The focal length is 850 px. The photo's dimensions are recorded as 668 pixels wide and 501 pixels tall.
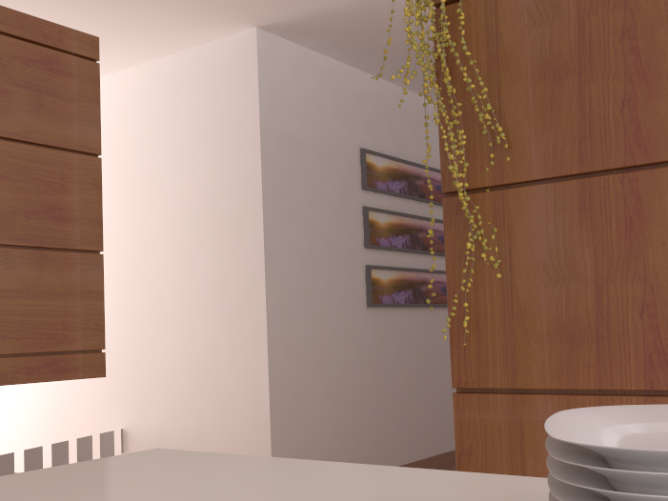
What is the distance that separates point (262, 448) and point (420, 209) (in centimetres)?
215

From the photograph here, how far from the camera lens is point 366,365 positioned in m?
4.92

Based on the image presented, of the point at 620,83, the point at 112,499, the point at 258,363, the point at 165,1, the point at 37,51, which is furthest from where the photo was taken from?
the point at 258,363

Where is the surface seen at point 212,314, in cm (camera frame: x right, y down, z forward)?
(-64, 34, 441)

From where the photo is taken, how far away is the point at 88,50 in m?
2.92

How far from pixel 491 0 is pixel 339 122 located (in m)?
3.21

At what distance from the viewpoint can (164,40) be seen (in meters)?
4.46

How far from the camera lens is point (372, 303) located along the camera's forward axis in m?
5.01

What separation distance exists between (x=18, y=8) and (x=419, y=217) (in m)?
2.80

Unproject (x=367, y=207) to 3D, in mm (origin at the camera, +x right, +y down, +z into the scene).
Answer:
(196, -257, 5052)

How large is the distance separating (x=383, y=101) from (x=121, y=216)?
1.78 meters

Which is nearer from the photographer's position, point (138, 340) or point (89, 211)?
point (89, 211)

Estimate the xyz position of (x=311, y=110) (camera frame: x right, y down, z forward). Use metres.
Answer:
(-0.13, -0.78, 4.68)

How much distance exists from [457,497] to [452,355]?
1.09 metres

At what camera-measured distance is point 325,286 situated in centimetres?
465

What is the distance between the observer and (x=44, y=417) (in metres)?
5.15

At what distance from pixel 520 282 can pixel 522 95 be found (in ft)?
1.19

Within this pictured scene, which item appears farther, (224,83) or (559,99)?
(224,83)

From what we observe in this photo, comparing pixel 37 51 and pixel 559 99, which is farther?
pixel 37 51

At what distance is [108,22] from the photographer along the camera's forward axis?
4.16 m

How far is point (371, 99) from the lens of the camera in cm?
523

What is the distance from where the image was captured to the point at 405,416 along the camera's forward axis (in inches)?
206

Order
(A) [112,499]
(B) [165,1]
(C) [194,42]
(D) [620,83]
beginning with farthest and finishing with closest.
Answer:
(C) [194,42] > (B) [165,1] > (D) [620,83] > (A) [112,499]
